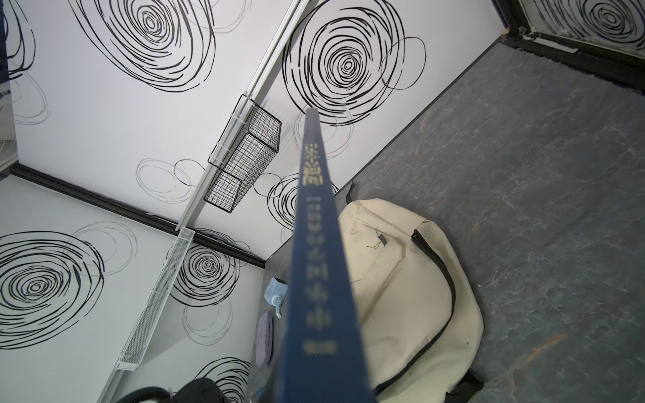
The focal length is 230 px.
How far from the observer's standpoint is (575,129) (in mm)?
345

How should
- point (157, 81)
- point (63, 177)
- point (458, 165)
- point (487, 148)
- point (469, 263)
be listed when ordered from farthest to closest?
point (63, 177) > point (157, 81) > point (458, 165) > point (487, 148) > point (469, 263)

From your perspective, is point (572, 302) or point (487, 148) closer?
point (572, 302)

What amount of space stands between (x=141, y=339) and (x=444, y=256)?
88.6cm

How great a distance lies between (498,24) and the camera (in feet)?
1.779

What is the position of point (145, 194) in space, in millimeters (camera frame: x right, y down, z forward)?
(-668, -23, 884)

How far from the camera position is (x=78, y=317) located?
675 millimetres

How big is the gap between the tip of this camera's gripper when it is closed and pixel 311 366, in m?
0.045

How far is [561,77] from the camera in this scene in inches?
15.45

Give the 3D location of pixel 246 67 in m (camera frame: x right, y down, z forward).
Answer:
(-0.184, -0.330, 0.599)

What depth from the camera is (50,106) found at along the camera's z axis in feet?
2.142

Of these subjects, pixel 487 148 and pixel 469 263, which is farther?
pixel 487 148

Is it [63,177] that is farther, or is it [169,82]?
[63,177]

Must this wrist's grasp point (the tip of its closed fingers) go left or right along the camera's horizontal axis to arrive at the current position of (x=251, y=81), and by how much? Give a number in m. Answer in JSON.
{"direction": "left", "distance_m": 0.170}

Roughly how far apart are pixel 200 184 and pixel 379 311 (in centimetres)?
70.3

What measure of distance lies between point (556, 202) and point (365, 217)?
338 millimetres

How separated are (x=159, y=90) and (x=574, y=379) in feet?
3.130

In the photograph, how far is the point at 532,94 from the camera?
0.421m

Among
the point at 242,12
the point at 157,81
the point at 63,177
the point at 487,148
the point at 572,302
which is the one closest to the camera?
the point at 572,302

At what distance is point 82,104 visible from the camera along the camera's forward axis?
653 millimetres

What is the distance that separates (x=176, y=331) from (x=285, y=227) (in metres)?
0.534

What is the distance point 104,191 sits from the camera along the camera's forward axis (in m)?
0.864

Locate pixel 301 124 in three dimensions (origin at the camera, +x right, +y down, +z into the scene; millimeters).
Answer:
(-44, -228, 720)

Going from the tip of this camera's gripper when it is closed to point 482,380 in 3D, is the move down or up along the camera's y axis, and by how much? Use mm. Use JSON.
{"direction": "down", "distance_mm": 182}

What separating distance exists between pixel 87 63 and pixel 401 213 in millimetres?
873

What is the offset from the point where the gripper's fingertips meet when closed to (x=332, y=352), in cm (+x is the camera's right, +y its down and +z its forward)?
(0.3, -1.7, -4.2)

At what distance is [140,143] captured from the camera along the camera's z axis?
2.433 feet
